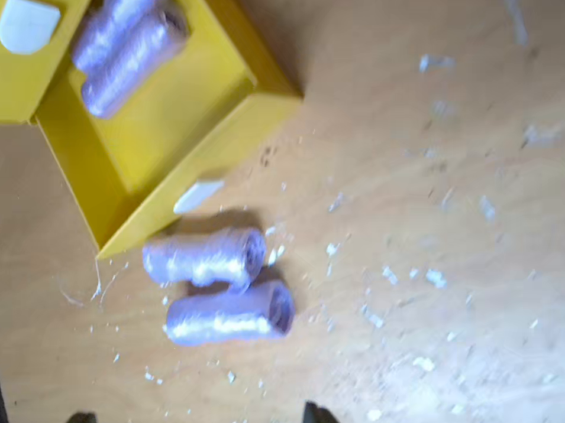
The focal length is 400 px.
(1) I need the actual distance from the spot at (461, 396) to the spot at (479, 80), not the on-screen one. Answer in a sentence.
Solution: The distance from the spot at (461, 396) to the spot at (479, 80) is 164 millimeters.
(2) I need the actual distance from the spot at (299, 209) to the spot at (194, 222), not the on-screen one. Answer in a sentence.
Solution: The distance from the spot at (299, 209) to the spot at (194, 222) is 94 millimeters.
(3) I need the actual distance from the spot at (343, 208) to the spot at (561, 415), not the on-screen one. Answer in a sentence.
Solution: The distance from the spot at (343, 208) to the spot at (561, 415) is 143 millimeters.
(4) The spot at (461, 396) is how far from the camera? Answer in a sentence.
Solution: From the viewpoint of this photo, the spot at (461, 396) is 258 millimeters away.
(5) Need to know how much deeper the spot at (194, 222) is than the spot at (561, 415). Answer in a sentence.
Solution: Compared with the spot at (561, 415), the spot at (194, 222) is farther from the lens by 88 millimeters.
